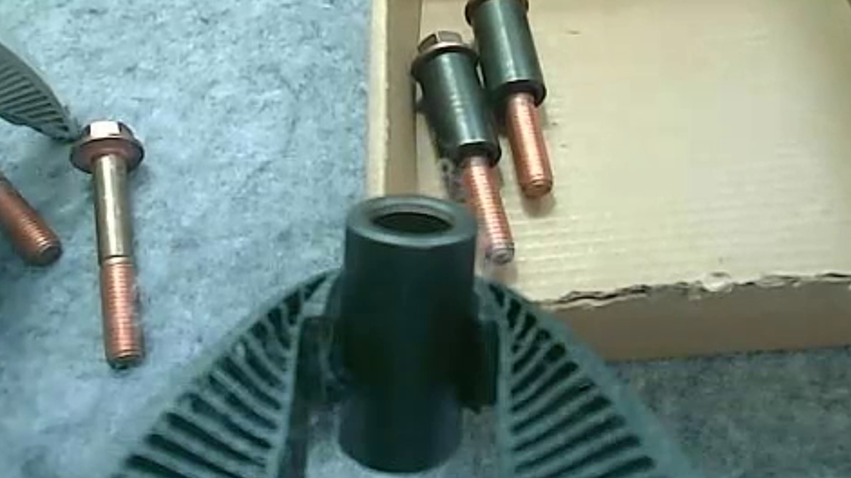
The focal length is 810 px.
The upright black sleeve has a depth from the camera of 11.6 centimetres.
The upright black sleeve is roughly 2.5 centimetres across.
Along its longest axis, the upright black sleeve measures 4.1 centimetres.
